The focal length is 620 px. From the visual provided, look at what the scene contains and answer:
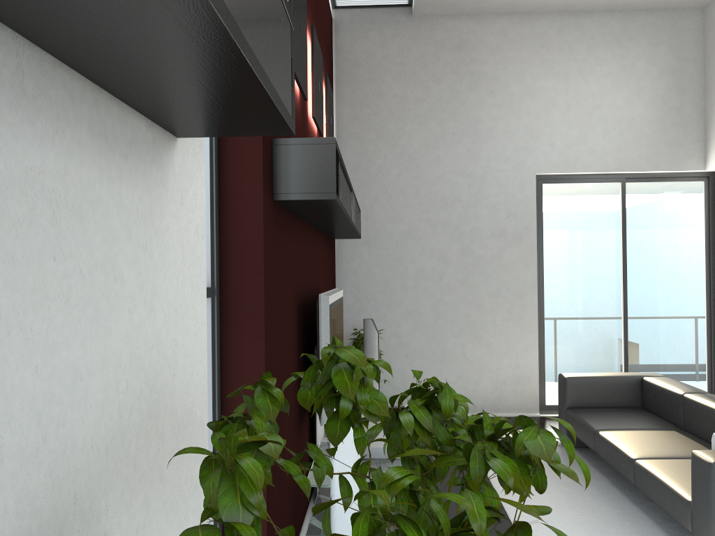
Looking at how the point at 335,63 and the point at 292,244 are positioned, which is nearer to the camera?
the point at 292,244

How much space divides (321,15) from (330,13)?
1.17 meters

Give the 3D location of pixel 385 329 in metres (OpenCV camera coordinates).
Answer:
(0.31, 0.69, 6.96)

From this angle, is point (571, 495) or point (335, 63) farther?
point (335, 63)

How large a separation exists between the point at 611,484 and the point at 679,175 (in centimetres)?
390

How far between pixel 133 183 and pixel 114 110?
156 mm

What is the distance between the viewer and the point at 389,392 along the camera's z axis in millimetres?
6954

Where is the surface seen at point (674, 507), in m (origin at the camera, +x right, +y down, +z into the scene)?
(1.78, 1.35, 3.48)

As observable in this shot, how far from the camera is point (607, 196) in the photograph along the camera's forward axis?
6971 millimetres

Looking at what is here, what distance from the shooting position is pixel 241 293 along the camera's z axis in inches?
108

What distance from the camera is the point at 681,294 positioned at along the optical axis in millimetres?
6956

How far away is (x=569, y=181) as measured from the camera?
6.98 m

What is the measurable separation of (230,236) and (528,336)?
193 inches

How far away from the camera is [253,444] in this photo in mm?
822

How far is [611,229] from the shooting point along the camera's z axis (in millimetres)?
6968

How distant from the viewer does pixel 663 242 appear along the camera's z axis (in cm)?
697

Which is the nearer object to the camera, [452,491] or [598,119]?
[452,491]

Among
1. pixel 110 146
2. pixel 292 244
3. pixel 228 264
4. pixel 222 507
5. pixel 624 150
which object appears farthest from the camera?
pixel 624 150

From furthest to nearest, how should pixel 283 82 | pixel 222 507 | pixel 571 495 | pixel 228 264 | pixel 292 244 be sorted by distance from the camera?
pixel 571 495 > pixel 292 244 > pixel 228 264 > pixel 283 82 > pixel 222 507

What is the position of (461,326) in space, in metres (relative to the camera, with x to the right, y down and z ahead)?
(1.17, 0.65, 6.92)

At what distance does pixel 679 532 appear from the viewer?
12.4 feet

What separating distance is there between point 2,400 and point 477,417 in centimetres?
81

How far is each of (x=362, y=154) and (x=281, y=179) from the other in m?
4.10
